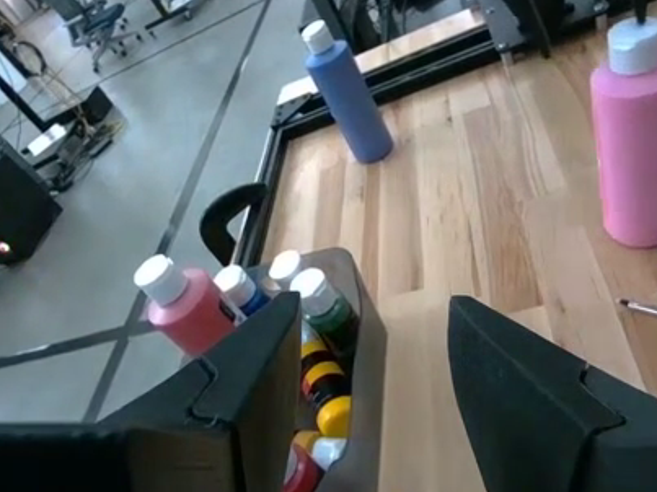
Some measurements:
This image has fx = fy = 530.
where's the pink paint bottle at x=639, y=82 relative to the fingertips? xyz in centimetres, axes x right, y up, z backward (17.1, 10.8, -19.5)
